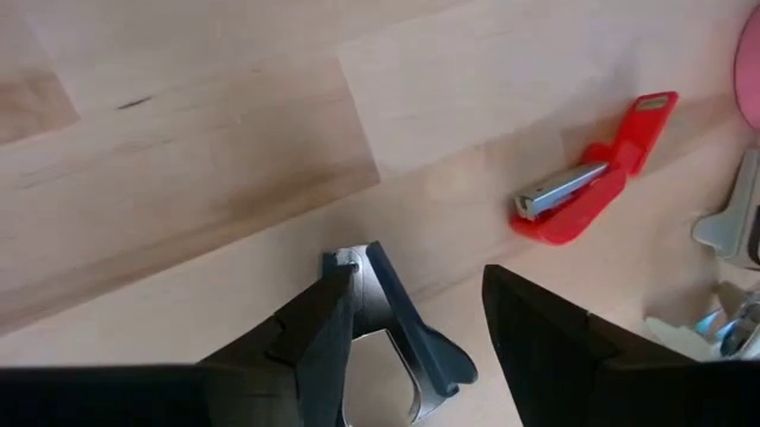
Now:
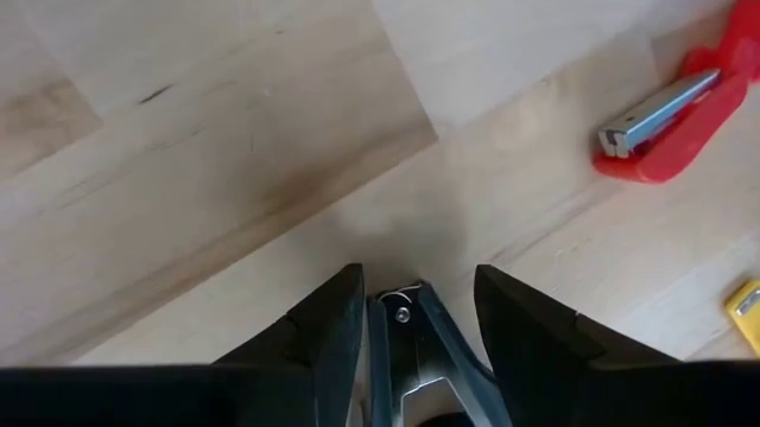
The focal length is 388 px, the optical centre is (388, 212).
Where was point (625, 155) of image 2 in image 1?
[532, 219]
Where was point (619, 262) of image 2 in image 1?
hidden
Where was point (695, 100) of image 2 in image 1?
[589, 183]
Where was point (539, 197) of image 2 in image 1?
[463, 244]
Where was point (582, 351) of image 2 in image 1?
on the gripper
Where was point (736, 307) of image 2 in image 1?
hidden
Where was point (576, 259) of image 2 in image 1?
hidden
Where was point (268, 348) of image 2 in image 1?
on the gripper
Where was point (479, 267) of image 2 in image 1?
on the gripper
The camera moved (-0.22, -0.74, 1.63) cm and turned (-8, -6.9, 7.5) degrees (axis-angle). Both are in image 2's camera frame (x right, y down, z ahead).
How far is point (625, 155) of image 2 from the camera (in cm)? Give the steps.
Match in image 1: (532, 219)
Lens distortion: small
Without the rotation = (532, 219) rotated by (8, 6.9, -7.5) degrees = (586, 140)
Parallax in x = 586 − 625 = -39 px
Pixels from centre = 586 − 388 = 198 px
Depth = (focal length × move right − pixels from centre × move ahead) ÷ parallax = (388 × (-0.22) − 198 × 1.63) ÷ (-39) = (-85.36 − 322.74) ÷ (-39) = -408.1 ÷ (-39) = 10.5 cm
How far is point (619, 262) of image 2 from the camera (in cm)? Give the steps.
Match in image 1: hidden, so can't triangulate
Depth ≈ 12.3 cm
